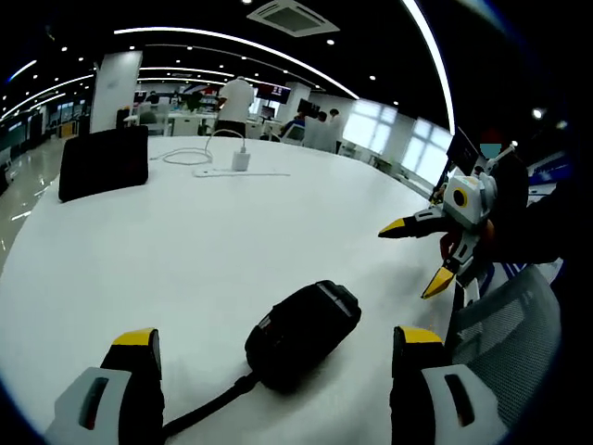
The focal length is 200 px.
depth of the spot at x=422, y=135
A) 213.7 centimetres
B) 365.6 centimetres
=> B
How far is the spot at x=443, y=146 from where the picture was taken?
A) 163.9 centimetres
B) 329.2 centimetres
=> B
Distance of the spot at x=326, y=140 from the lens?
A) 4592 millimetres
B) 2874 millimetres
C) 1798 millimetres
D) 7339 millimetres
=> C
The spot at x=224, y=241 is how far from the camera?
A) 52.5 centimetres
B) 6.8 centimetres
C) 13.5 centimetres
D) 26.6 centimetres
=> D
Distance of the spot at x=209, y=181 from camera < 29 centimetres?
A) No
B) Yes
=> A
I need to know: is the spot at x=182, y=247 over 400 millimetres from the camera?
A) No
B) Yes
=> A
